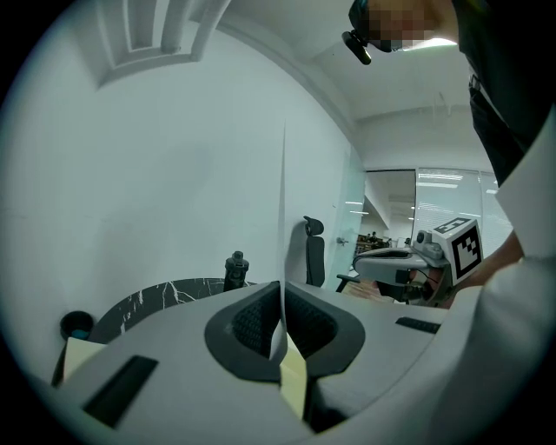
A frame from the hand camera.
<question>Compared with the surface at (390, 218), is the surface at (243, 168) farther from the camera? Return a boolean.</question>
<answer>False</answer>
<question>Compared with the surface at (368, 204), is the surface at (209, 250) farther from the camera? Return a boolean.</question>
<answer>False</answer>
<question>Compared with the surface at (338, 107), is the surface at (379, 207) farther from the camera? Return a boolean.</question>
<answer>True</answer>
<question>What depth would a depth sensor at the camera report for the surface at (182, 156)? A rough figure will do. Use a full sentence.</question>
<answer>From the lens, the surface at (182, 156) is about 0.6 m away.</answer>
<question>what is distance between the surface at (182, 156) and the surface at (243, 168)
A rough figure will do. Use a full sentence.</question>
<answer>The surface at (182, 156) and the surface at (243, 168) sit about 0.4 m from each other.</answer>
